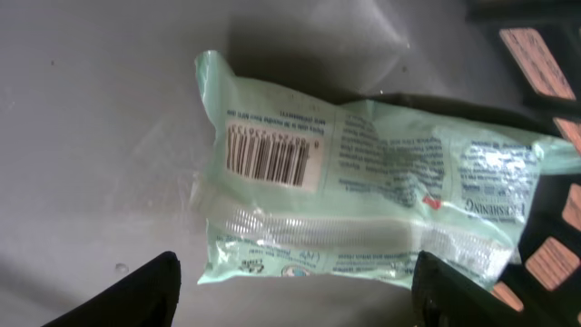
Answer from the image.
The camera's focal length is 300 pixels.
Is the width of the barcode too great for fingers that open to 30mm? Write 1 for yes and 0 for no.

0

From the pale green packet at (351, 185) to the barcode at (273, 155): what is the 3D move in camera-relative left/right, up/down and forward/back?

left 23mm; up 9mm; back 3mm

